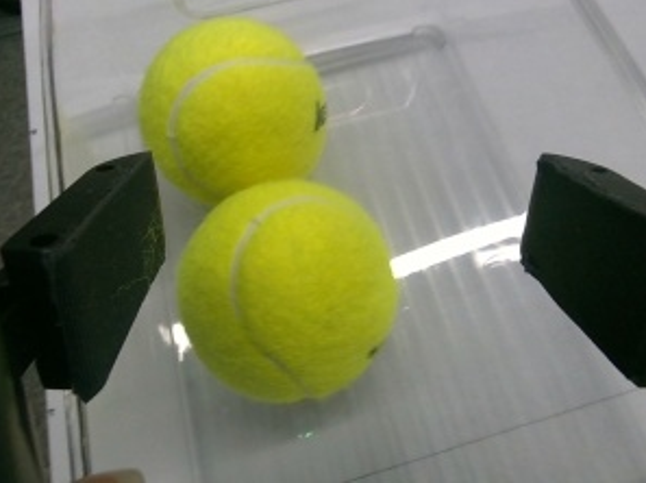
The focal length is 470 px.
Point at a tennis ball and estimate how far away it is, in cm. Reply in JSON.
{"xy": [286, 279], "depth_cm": 12.4}
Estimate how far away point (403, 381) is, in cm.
16.8
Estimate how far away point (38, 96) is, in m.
0.223
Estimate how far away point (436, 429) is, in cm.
16.2
